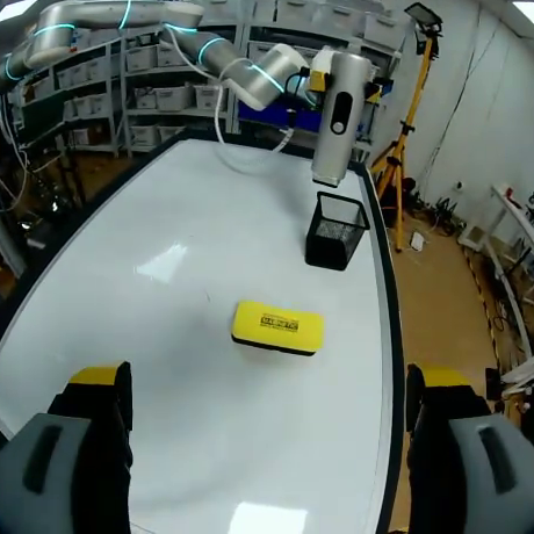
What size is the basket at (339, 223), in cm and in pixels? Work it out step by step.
True span ≈ 11.6 cm
Endpoints: (328, 267), (347, 199)
Span in the image = √((347 - 328)² + (267 - 199)²) = 71 px
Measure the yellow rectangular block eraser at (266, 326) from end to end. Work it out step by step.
True span ≈ 10.9 cm
Endpoints: (235, 320), (322, 337)
Span in the image = √((322 - 235)² + (337 - 320)²) = 89 px
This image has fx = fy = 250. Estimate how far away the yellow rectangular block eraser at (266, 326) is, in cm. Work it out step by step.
Depth = focal length × true span / span in the image = 250 × 10.9 / 89 = 30.6 cm
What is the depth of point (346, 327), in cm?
32.4
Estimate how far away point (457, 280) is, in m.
1.592
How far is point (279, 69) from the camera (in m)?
0.407
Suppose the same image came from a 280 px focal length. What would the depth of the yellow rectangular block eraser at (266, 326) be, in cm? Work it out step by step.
Depth = focal length × true span / span in the image = 280 × 10.9 / 89 = 34.3 cm
